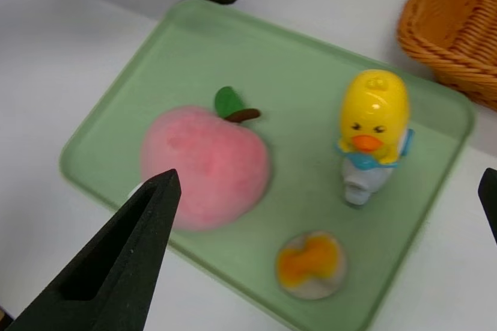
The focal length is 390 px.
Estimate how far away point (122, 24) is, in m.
0.510
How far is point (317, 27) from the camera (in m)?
0.454
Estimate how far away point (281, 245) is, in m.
0.368
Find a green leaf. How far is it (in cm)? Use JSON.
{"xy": [228, 103], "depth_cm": 37.2}
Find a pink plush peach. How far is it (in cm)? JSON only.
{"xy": [196, 143], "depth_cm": 32.0}
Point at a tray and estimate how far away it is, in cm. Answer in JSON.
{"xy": [212, 49], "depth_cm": 46.7}
